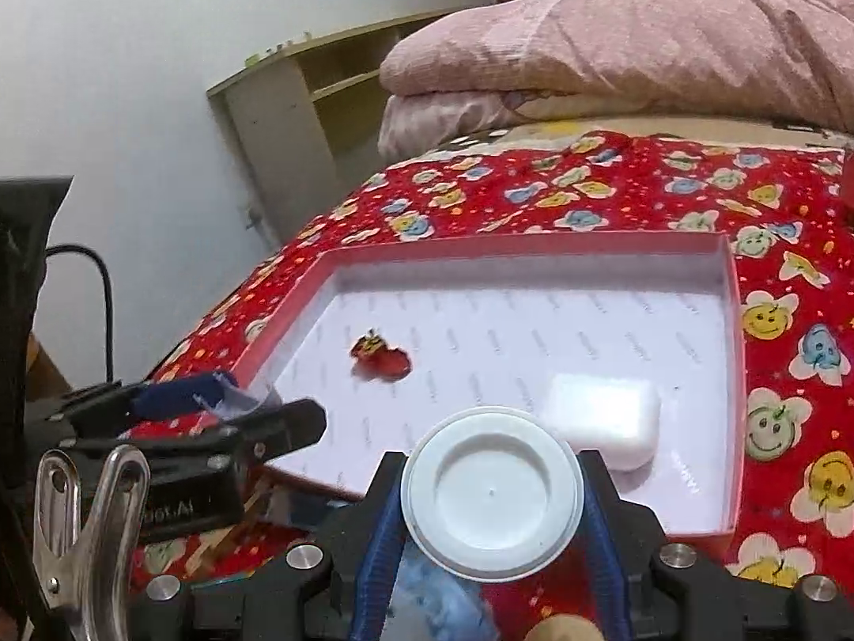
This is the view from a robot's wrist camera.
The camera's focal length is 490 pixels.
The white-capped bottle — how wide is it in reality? 0.040 metres.
